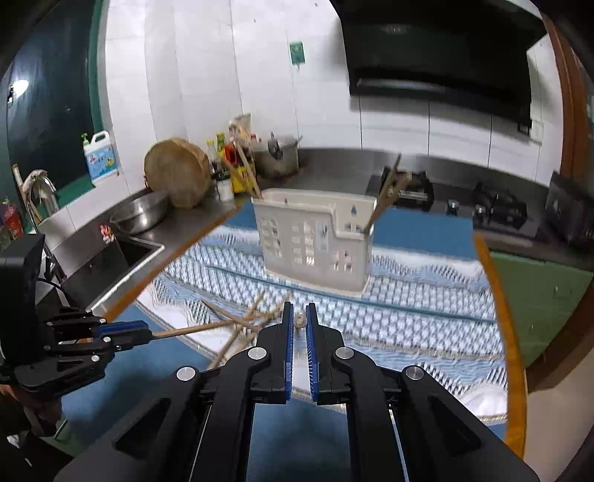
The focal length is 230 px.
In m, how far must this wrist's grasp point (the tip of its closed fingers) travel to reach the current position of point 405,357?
0.218

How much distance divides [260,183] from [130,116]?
755 mm

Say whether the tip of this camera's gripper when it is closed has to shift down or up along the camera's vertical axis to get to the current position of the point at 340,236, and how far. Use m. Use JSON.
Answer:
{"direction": "up", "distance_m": 0.059}

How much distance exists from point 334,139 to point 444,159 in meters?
0.550

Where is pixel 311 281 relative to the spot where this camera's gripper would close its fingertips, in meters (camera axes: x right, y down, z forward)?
(0.024, 0.012, 0.254)

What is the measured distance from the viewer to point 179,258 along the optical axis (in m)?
0.500

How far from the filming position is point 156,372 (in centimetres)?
26.4

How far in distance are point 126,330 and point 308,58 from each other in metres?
1.230

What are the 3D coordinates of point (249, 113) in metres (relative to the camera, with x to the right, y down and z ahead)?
(-0.263, -0.789, 1.102)

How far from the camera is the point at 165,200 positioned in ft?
2.536

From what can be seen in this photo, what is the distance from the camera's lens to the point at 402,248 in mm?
456

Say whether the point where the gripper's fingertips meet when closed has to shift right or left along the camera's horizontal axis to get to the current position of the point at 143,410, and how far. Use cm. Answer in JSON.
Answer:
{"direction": "left", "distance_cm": 4.7}

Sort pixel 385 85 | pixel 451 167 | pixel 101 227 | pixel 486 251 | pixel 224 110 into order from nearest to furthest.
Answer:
pixel 486 251 → pixel 101 227 → pixel 385 85 → pixel 451 167 → pixel 224 110

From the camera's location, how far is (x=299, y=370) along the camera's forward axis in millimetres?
266

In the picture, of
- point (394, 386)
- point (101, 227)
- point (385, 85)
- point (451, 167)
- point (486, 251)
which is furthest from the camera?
point (451, 167)

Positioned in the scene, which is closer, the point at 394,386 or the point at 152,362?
the point at 394,386

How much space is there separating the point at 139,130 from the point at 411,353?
4.223ft

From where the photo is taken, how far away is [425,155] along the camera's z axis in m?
0.868

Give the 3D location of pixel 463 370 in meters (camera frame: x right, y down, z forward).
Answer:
(0.223, 0.158, 0.213)

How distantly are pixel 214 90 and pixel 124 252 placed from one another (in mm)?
862

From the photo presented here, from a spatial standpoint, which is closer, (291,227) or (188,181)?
(291,227)

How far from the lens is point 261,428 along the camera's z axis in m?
0.203

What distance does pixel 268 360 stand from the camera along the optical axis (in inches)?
3.10

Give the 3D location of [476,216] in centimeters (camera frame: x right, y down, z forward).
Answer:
(60.3, -12.1, 58.5)

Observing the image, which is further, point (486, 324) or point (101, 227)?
point (101, 227)

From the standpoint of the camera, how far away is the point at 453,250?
0.420 m

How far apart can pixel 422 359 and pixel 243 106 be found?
1.370 m
